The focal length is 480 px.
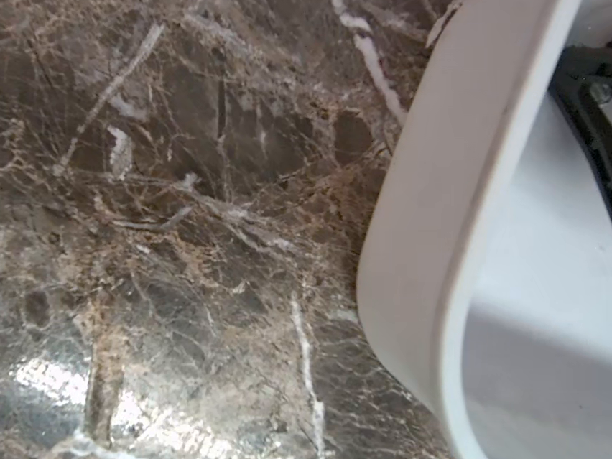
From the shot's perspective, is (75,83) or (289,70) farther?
(289,70)

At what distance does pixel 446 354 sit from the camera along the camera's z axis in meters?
0.119

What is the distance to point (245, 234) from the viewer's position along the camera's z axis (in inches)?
6.59

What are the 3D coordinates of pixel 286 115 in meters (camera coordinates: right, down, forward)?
(-0.008, -0.037, 0.167)

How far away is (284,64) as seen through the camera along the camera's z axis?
0.164 meters

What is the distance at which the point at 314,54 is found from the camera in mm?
168

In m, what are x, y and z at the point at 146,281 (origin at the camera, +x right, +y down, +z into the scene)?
(-0.054, 0.016, 0.155)

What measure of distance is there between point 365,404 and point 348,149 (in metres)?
0.094

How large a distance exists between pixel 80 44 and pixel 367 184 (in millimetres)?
108

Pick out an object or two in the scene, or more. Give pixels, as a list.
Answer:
- box (403, 242)

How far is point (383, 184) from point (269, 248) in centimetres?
4.5

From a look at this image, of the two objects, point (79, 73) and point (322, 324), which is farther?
point (322, 324)

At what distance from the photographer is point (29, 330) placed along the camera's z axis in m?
0.142

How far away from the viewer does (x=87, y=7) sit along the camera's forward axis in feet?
0.445

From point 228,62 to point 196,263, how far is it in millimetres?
64

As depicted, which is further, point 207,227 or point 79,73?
point 207,227

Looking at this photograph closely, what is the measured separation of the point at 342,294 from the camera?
18.7 cm

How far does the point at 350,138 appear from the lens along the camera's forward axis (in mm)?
178
